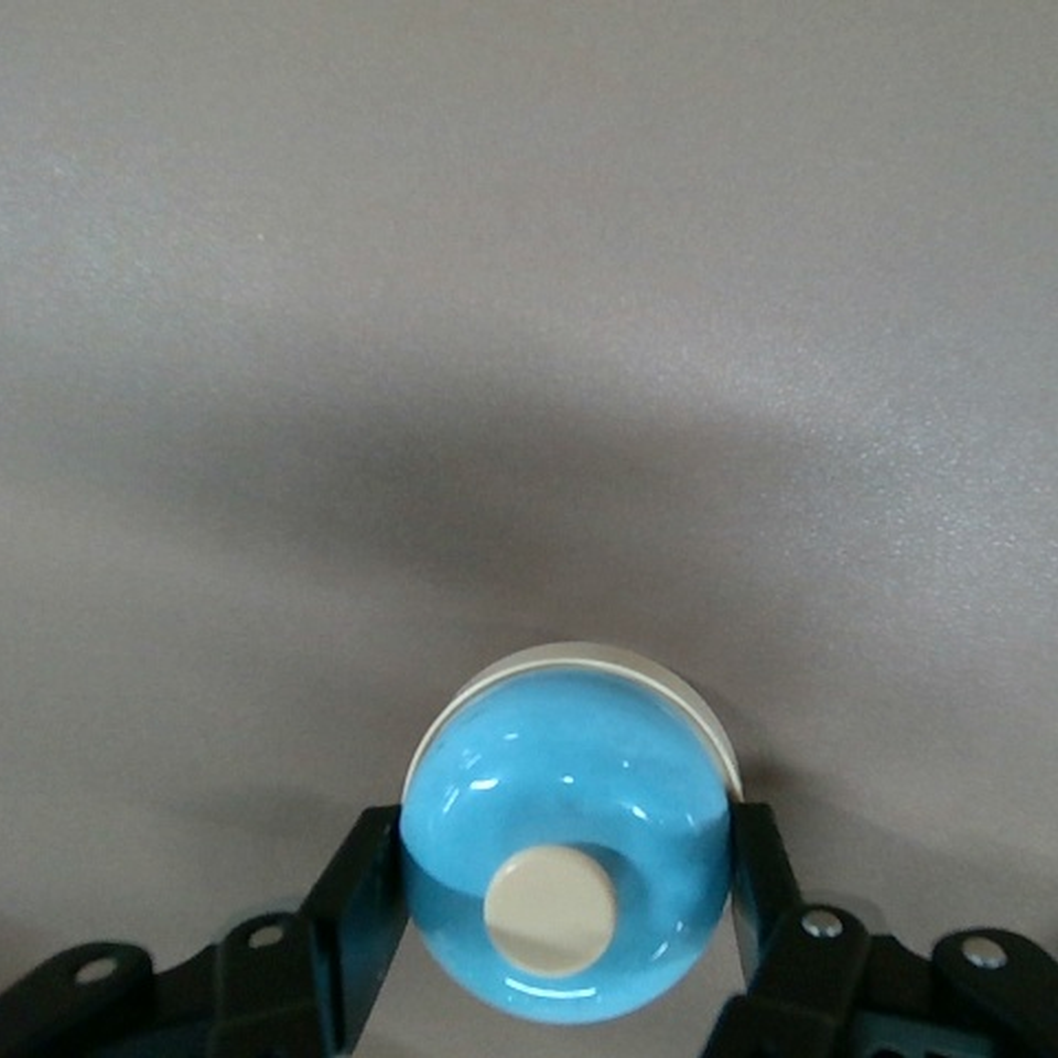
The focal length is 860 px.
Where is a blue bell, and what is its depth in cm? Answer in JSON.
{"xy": [563, 862], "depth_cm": 12.5}
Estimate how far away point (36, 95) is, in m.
0.161
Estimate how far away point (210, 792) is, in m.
0.169
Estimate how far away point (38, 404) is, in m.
0.165
